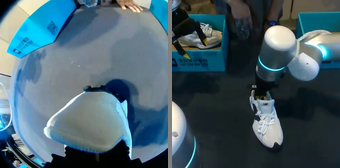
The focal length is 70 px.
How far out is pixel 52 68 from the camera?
0.623 feet

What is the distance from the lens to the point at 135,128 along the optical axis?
10.1 centimetres

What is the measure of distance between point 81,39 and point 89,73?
102mm

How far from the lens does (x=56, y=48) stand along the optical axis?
0.661ft

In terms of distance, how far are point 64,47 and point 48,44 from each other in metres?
0.09

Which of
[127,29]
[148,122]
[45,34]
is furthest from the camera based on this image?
[45,34]

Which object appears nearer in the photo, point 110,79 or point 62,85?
point 110,79

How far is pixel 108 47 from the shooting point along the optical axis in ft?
0.47

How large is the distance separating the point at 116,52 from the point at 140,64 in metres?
0.06

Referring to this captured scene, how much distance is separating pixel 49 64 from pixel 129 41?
0.728 feet

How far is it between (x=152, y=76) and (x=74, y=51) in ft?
0.63

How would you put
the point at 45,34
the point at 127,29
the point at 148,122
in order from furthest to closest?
the point at 45,34, the point at 127,29, the point at 148,122

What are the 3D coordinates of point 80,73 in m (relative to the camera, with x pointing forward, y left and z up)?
(0.157, 0.007, 0.023)

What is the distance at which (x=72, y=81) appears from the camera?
0.16 m

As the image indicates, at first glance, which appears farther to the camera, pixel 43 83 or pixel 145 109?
pixel 43 83

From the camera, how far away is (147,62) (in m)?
0.11

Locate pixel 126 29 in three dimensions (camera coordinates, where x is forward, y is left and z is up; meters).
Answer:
(0.136, -0.108, 0.154)

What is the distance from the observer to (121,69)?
0.422 ft

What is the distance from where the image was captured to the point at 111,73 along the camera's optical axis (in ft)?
0.44

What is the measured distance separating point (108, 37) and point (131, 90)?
0.14 m

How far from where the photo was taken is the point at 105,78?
138 millimetres

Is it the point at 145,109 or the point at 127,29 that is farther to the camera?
the point at 127,29

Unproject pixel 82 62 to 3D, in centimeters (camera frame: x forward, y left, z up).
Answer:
(15.9, 0.4, 4.7)
